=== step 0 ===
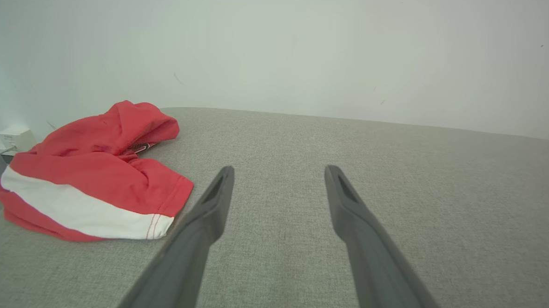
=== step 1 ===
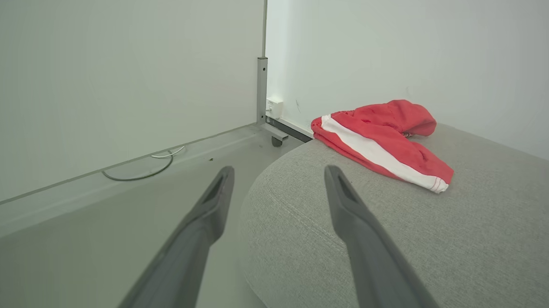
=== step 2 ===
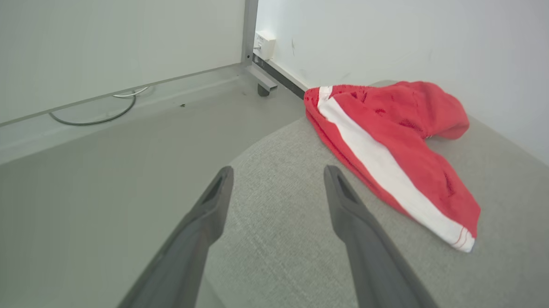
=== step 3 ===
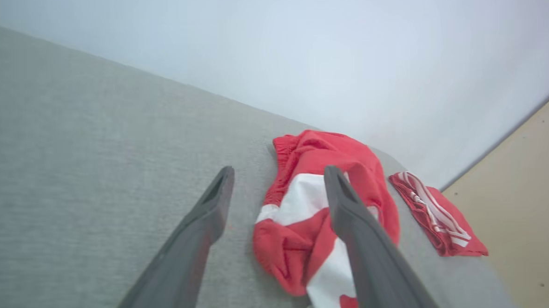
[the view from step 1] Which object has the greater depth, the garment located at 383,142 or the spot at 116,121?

the spot at 116,121

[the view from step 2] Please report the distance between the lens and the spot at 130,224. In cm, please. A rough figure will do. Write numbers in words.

forty-eight centimetres

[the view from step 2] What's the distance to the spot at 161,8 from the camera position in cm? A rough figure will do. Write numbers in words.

fifty-nine centimetres

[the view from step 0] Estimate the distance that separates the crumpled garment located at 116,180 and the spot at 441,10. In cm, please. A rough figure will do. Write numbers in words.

seventy-four centimetres

